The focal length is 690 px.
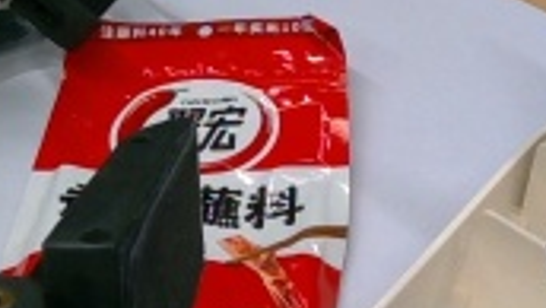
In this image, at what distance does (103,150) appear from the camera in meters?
0.35

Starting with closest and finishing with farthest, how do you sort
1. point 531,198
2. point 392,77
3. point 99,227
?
1. point 99,227
2. point 531,198
3. point 392,77

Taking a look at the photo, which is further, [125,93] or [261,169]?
[125,93]

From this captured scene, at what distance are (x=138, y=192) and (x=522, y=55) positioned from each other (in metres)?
0.38

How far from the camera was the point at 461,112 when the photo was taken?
37.6cm

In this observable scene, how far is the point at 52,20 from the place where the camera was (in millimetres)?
344

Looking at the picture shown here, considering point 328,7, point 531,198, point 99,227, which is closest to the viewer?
point 99,227

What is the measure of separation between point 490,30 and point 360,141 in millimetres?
138

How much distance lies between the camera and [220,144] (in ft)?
1.15

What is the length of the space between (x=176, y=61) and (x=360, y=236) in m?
0.14

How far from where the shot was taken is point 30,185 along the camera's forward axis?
344 mm

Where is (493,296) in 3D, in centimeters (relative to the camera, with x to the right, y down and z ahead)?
(8.4, 5.4, 26.1)

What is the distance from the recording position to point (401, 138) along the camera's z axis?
0.36m

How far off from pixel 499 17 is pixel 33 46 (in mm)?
293

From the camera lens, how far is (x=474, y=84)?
1.290 ft

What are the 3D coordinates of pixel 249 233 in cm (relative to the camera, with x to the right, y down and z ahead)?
(-1.0, 3.5, 31.1)

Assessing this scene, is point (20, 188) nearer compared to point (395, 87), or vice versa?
point (20, 188)

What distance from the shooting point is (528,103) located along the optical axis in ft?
1.25

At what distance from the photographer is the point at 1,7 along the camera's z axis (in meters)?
0.43

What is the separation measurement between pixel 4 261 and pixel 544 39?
33.2 cm

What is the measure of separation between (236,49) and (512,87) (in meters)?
0.16

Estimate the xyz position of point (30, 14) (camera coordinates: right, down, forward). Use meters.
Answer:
(-0.117, -0.068, 0.339)

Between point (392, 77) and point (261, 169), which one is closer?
point (261, 169)
